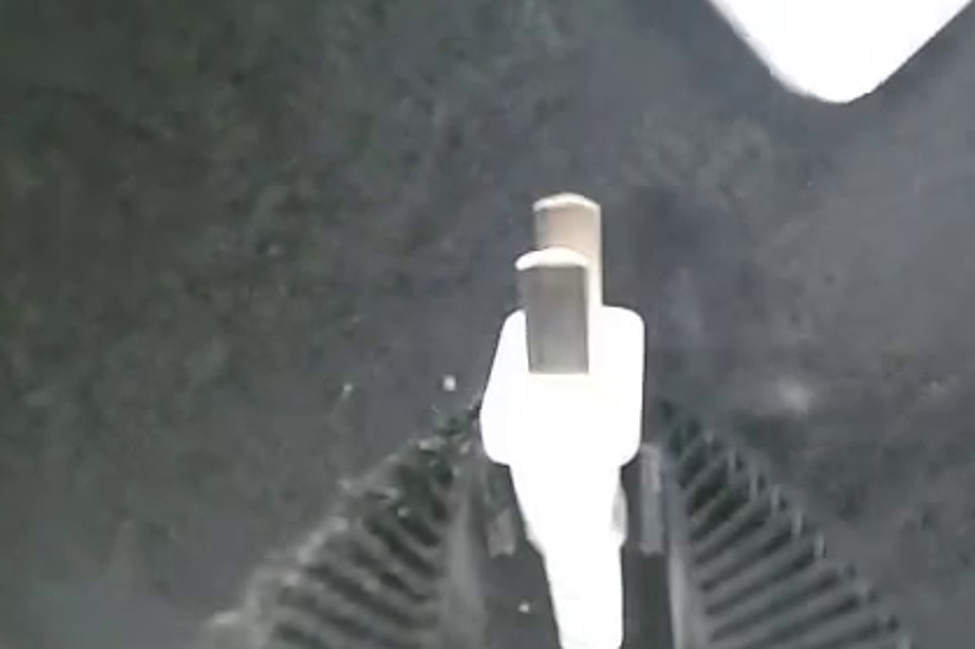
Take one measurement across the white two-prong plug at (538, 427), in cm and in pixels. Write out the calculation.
True size ≈ 1.7 cm
Edge pixels: (479, 425), (640, 433)
Size in pixels = √((640 - 479)² + (433 - 425)²) = 161 px
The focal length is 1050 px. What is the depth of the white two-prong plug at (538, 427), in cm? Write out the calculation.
Distance = focal length · true size / size in pixels = 1050 · 1.7 / 161 = 11.1 cm
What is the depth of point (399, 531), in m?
0.099
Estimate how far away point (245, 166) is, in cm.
12.0
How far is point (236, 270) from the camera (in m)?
0.123
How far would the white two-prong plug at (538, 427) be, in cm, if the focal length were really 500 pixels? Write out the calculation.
Distance = focal length · true size / size in pixels = 500 · 1.7 / 161 = 5.3 cm
